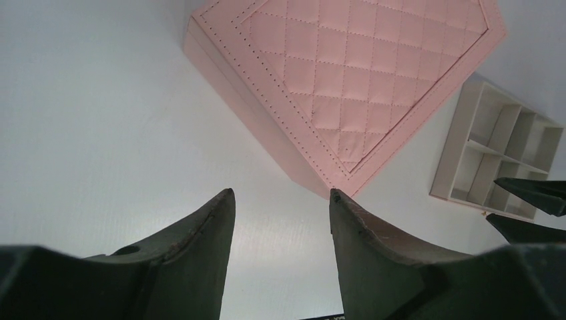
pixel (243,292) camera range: 0.321 m.
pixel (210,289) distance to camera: 0.098 m.
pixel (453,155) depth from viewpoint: 0.404 m.
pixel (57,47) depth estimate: 0.224 m.
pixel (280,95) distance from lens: 0.191 m.
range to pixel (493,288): 0.037 m.
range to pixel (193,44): 0.204 m.
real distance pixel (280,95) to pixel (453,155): 0.324 m.
